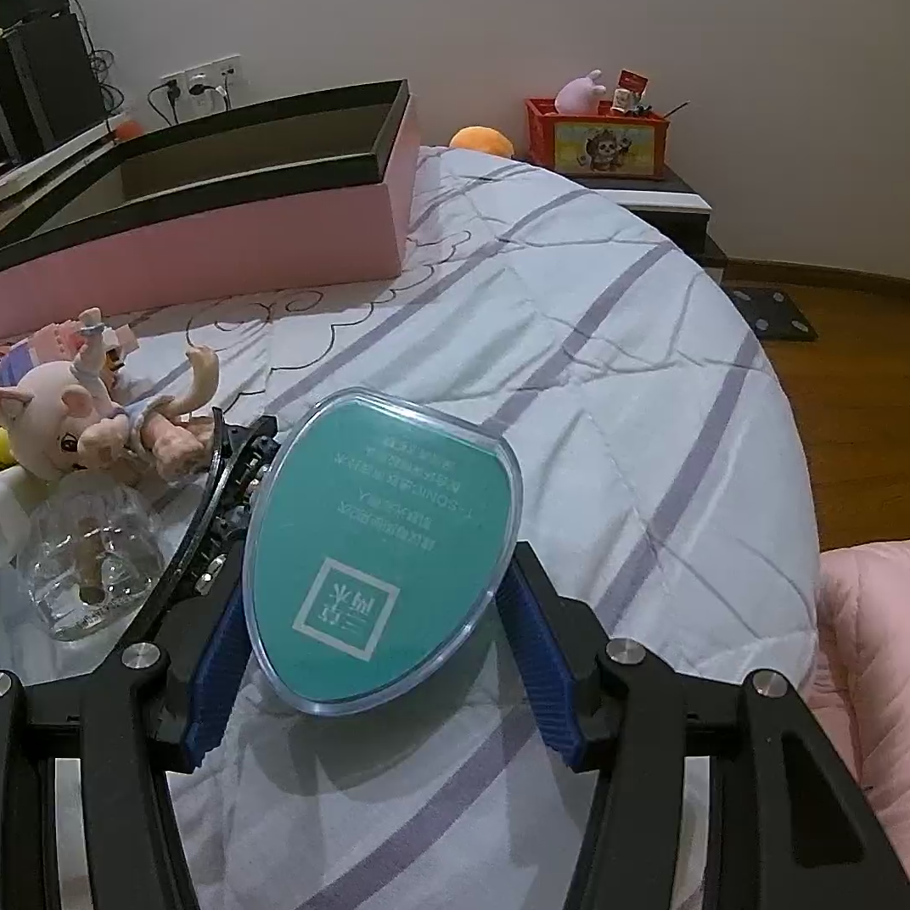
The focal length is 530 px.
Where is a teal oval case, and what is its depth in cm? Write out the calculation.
Location: (386, 517)
Edge pixels: (252, 519), (487, 602)
Apparent size = √((487 - 252)² + (602 - 519)²) = 249 px
True size ≈ 4.7 cm
Distance = focal length × true size / apparent size = 530 × 4.7 / 249 = 10.0 cm
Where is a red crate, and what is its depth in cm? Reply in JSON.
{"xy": [617, 145], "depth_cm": 98.9}
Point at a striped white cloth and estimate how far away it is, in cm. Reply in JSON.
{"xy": [537, 314], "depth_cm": 19.0}
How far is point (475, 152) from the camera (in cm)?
34.5
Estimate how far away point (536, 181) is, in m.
0.289
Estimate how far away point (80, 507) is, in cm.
13.7
